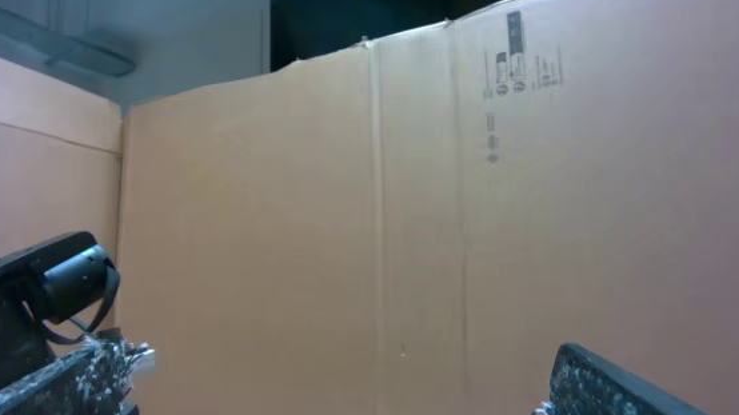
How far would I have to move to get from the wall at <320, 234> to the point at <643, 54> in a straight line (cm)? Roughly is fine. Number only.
55
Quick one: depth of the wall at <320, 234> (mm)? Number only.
774
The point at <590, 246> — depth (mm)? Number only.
595
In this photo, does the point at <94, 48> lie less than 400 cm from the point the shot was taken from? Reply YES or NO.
YES
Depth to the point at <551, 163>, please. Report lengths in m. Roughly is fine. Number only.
0.62
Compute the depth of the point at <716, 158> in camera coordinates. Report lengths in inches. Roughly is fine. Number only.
21
